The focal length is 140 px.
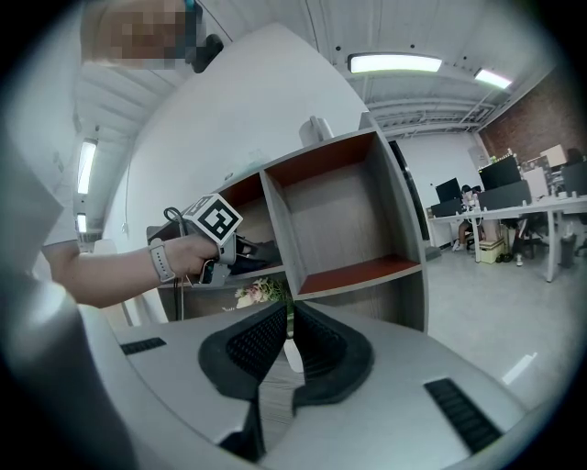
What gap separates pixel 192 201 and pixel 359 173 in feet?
2.073

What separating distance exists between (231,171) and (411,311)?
0.560m

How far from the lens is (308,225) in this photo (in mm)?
386

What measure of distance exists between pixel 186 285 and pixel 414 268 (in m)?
0.586

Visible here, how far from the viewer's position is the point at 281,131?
39.8 centimetres

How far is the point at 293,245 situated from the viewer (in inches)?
13.35

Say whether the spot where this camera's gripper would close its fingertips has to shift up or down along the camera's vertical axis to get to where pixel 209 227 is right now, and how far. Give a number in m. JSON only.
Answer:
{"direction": "up", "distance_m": 0.062}

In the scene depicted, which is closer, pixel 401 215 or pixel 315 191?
pixel 401 215

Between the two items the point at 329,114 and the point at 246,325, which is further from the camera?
the point at 329,114

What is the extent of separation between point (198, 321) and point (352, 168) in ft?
1.403

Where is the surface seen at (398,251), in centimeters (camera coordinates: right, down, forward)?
(25.7, 4.6, 28.7)

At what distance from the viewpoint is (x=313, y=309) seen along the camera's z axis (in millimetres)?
90

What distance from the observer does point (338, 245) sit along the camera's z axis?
366 mm

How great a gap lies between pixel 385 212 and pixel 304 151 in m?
0.246

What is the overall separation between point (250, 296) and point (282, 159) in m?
0.319

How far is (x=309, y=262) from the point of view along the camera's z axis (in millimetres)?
386

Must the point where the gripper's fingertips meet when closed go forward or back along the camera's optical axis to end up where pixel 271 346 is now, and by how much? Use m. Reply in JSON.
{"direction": "back", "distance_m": 0.025}

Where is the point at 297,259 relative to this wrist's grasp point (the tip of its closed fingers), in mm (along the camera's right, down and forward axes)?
(19, 11, 227)

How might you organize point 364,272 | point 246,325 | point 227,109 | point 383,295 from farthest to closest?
1. point 227,109
2. point 383,295
3. point 364,272
4. point 246,325

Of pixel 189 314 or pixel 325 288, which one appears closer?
pixel 325 288

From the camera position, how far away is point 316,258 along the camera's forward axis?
38.1 cm

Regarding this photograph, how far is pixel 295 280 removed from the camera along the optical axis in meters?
0.278

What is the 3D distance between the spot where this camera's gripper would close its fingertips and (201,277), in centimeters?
19.4

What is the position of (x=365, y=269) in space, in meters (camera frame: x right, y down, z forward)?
(0.164, 0.082, 0.287)

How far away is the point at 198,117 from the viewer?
20.44 inches

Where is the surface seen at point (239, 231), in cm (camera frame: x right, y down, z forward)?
(-18.0, -0.4, 45.4)

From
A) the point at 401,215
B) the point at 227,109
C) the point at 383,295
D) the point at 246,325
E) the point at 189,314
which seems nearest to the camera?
the point at 246,325
